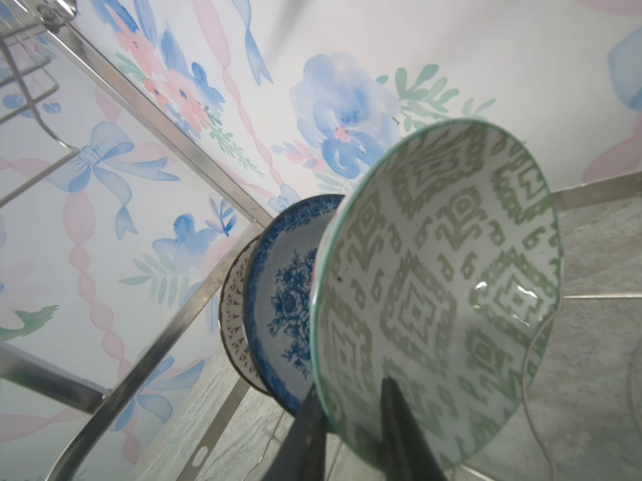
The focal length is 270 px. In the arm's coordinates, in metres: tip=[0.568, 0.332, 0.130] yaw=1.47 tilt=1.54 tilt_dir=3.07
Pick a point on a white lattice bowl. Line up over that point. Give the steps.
White lattice bowl: pixel (233, 317)
Where the gripper would land: below the image
Error right in the image ~ -0.079 m
Error up in the image ~ 0.065 m
Image right, in the arm's axes = (cos(yaw), sin(yaw)) = (cos(1.47), sin(1.47)) = (0.101, 0.995)
Image up, in the arm's axes = (-sin(yaw), cos(yaw)) = (-0.995, 0.101)
Move = error right * image right + error up * image up = -0.079 * (0.101, 0.995) + 0.065 * (-0.995, 0.101) = (-0.073, -0.072) m
Target = tip + move = (0.568, 0.332) + (-0.073, -0.072) = (0.495, 0.260) m
Length of the move = sqrt((-0.073)**2 + (-0.072)**2) = 0.103 m
Lined up before the move (within 0.02 m)? 0.103 >= 0.02, so no
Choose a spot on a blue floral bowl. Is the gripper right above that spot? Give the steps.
Blue floral bowl: pixel (281, 299)
Where the gripper would land: below the image
Error right in the image ~ -0.045 m
Error up in the image ~ 0.064 m
Image right, in the arm's axes = (cos(yaw), sin(yaw)) = (cos(1.47), sin(1.47)) = (0.101, 0.995)
Image up, in the arm's axes = (-sin(yaw), cos(yaw)) = (-0.995, 0.101)
Move = error right * image right + error up * image up = -0.045 * (0.101, 0.995) + 0.064 * (-0.995, 0.101) = (-0.068, -0.038) m
Target = tip + move = (0.568, 0.332) + (-0.068, -0.038) = (0.500, 0.294) m
Length of the move = sqrt((-0.068)**2 + (-0.038)**2) = 0.078 m
Lined up (within 0.02 m)? 0.078 >= 0.02, so no
